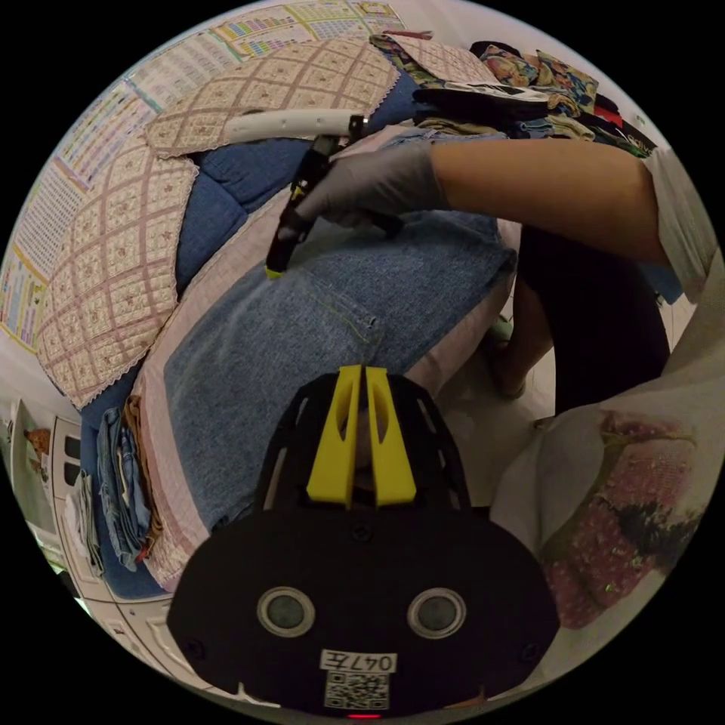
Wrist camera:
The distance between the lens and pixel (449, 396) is 111.8cm.
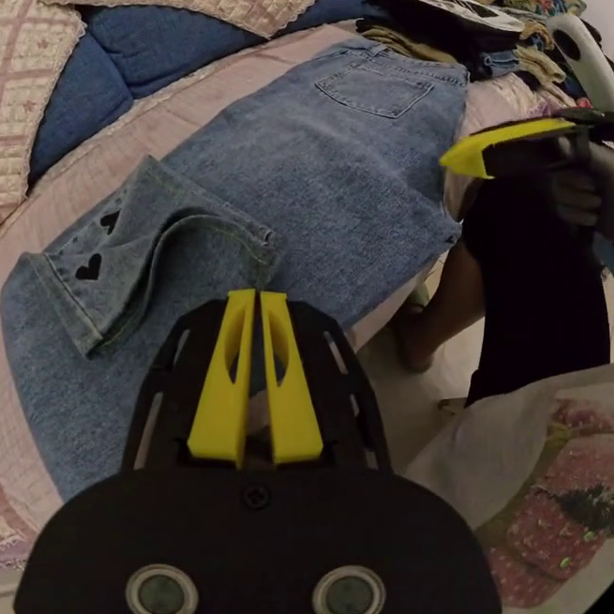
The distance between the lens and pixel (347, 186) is 44.4cm.
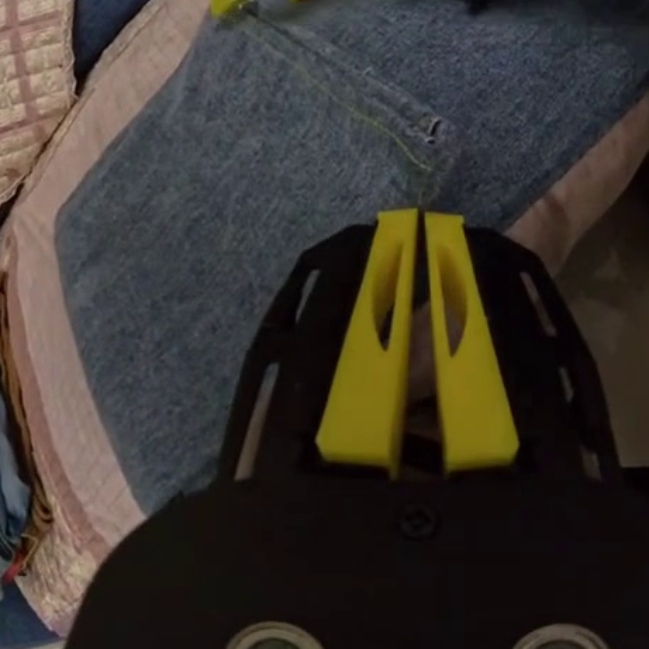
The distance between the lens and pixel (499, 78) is 28.3cm.
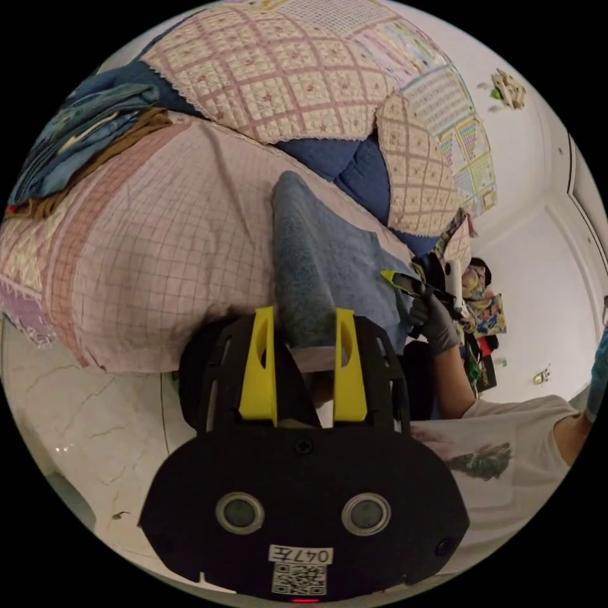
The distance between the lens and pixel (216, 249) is 31.8cm.
